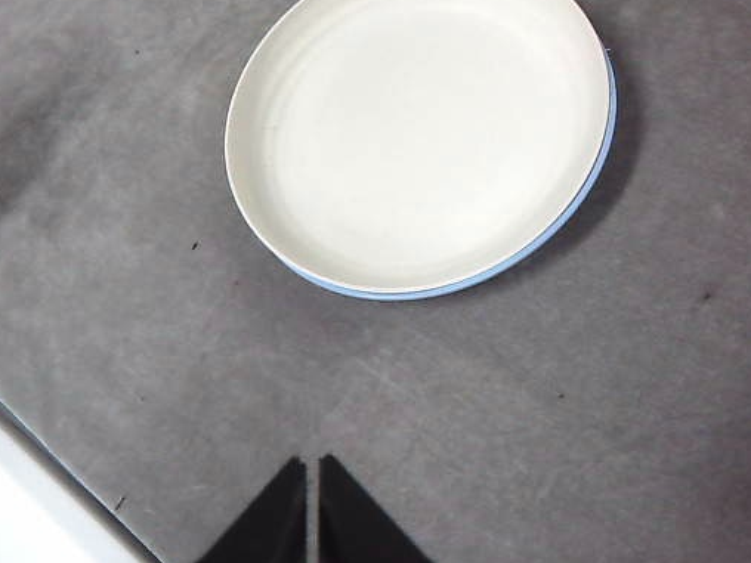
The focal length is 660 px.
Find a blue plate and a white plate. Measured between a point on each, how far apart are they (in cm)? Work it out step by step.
Blue plate: at (605, 144), depth ≈ 31.0 cm
White plate: at (420, 121), depth ≈ 37.9 cm
Offset across the image ≈ 8.0 cm
Depth offset = 37.9 - 31.0 = 6.9 cm
Straight-line distance = √(offset across the image² + depth offset²) = √(8.0² + 6.9²) = 10.6 cm
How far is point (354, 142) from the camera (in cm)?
39.0
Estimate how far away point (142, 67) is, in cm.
48.7
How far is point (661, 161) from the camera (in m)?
0.325
